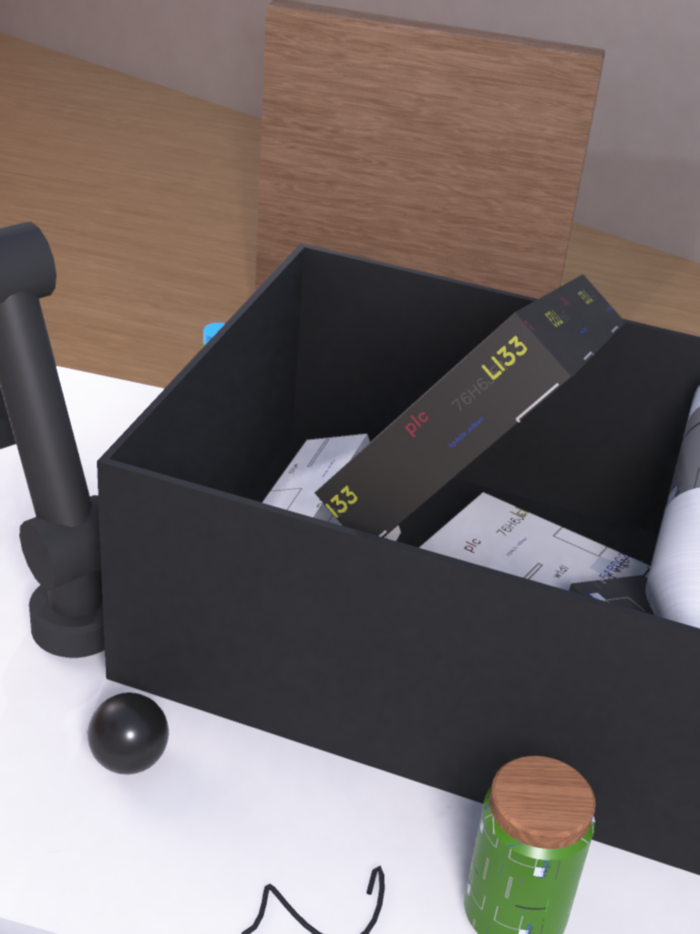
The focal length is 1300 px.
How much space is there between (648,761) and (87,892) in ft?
1.315

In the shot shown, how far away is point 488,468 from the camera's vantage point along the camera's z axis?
51.60 inches

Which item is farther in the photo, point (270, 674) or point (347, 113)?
point (347, 113)

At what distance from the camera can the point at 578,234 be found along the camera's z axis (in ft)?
12.920

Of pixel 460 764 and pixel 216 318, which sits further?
pixel 216 318

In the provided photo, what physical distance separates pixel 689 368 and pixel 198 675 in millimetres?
517

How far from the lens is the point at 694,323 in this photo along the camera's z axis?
11.608 feet

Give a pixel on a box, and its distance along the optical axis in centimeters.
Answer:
[470,408], 90.1 centimeters

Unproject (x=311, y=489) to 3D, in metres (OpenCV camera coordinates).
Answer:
(-0.033, 0.019, 1.107)

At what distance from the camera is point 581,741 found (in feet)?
3.037

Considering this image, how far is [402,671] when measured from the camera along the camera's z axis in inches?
37.39

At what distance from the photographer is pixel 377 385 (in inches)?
51.31

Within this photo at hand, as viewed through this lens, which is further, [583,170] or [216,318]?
[583,170]

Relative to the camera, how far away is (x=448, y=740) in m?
0.971

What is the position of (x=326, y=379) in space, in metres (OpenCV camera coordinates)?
(-0.024, -0.088, 1.321)

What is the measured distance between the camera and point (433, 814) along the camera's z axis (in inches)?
38.72

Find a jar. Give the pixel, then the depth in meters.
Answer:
[530, 848], 0.828 meters

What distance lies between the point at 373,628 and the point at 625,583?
25.0 centimetres

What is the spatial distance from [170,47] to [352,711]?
4.007 m
